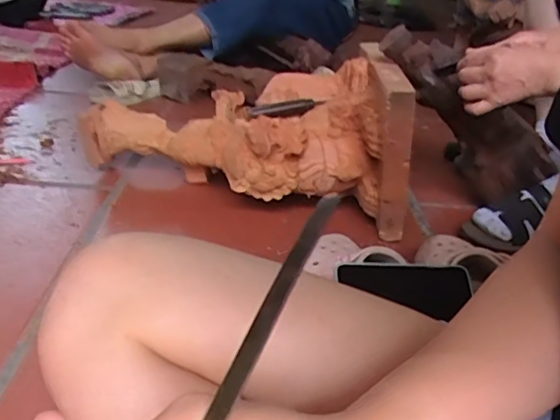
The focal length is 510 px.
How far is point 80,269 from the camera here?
0.32 metres

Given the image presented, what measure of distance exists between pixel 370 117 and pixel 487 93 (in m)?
0.17

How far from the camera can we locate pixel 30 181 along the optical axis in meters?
0.89

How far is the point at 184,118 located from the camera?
4.355ft

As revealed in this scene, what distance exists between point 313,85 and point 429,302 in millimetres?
476

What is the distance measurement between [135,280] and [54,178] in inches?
26.70

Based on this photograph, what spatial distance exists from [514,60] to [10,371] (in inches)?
27.92

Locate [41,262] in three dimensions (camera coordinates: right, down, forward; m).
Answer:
(-0.315, 0.071, 0.689)

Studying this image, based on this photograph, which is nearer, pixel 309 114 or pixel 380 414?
pixel 380 414

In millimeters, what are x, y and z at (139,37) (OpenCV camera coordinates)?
(-349, -427, 1348)

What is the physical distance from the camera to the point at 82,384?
28.5cm

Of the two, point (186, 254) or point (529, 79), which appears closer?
point (186, 254)

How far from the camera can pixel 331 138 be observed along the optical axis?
773 mm

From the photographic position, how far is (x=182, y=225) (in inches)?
32.35

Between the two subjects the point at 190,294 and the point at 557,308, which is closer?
the point at 557,308

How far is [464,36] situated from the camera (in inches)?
72.89

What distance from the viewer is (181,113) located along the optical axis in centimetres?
131.7

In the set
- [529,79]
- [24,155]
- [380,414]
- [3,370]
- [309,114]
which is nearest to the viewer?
[380,414]

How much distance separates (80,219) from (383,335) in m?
0.59

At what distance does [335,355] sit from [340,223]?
53.3 cm

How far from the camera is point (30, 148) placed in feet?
3.34

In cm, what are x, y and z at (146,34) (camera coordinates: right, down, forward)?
(-32.7, -43.0, 133.1)

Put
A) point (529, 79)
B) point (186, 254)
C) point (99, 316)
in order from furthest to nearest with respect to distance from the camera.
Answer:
point (529, 79)
point (186, 254)
point (99, 316)
